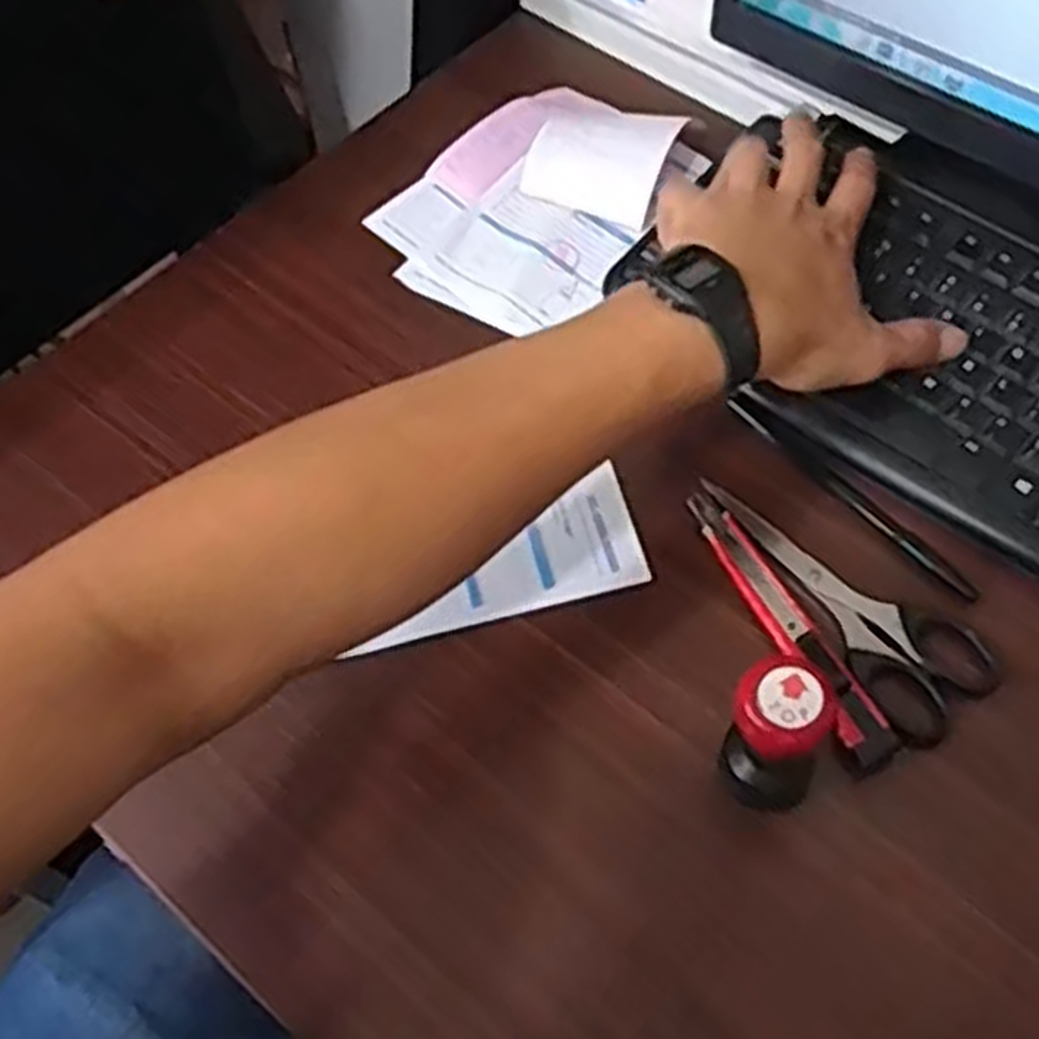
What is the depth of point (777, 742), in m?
0.397
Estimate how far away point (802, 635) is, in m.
0.470
